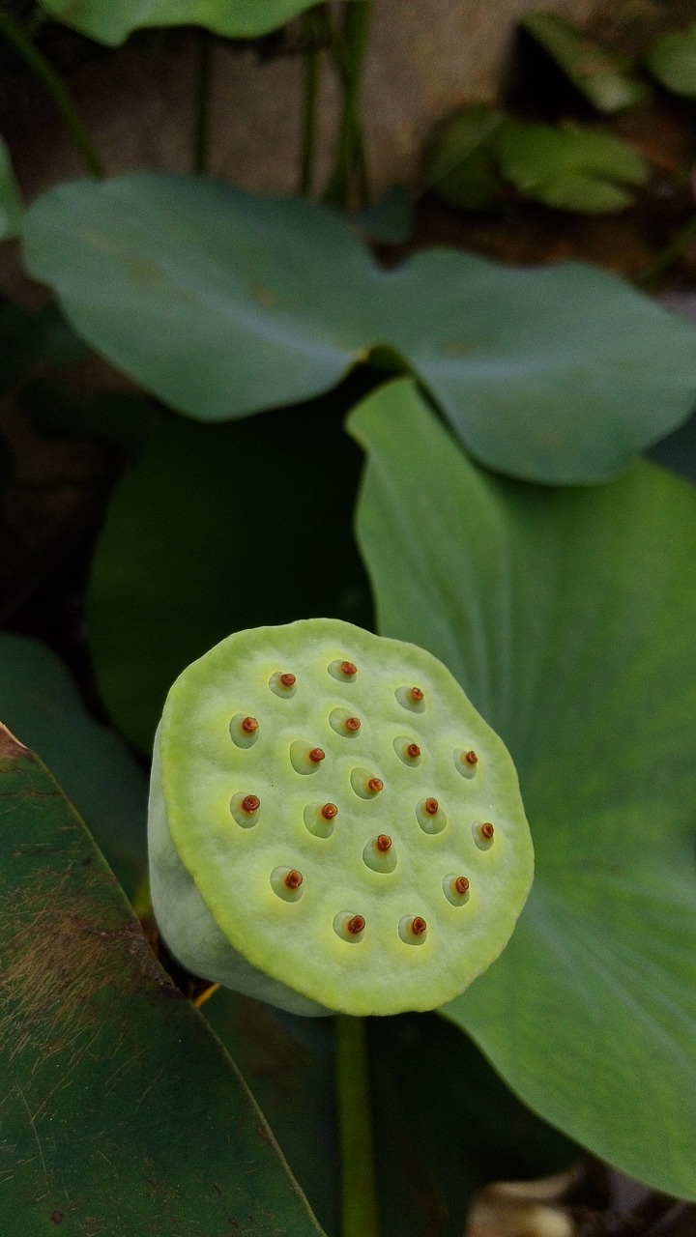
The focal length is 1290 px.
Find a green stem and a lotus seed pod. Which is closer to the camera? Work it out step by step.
Green stem: pixel (309, 94), depth ≈ 76.9 cm
Lotus seed pod: pixel (334, 822), depth ≈ 31.5 cm
Depths: 31.5 < 76.9
Closer: lotus seed pod
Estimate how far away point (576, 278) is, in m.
0.682
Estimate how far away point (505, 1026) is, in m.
0.413
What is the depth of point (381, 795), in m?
0.320
